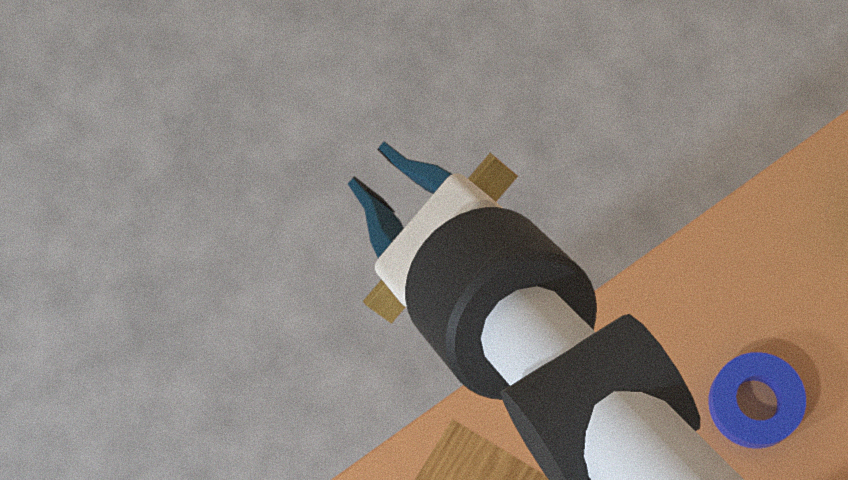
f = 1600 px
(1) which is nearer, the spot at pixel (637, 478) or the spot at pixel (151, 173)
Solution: the spot at pixel (637, 478)
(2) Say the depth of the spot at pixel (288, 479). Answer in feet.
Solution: 6 ft
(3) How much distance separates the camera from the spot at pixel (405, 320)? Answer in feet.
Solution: 7 ft
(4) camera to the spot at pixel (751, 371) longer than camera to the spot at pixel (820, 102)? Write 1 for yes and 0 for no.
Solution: 0
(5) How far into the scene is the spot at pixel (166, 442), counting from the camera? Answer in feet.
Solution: 7 ft
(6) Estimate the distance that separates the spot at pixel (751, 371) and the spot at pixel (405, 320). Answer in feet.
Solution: 3 ft
